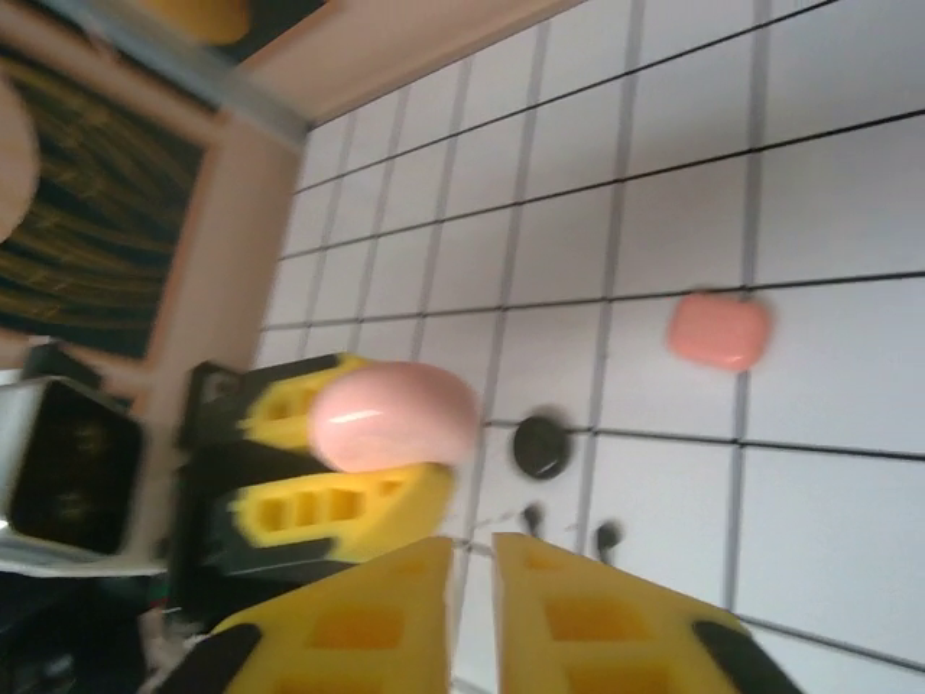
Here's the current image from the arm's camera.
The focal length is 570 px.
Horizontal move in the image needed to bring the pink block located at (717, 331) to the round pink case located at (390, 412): left.
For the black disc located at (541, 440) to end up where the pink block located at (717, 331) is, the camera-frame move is 10cm to the right, 8cm up and 7cm back.
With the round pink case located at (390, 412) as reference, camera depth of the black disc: farther.
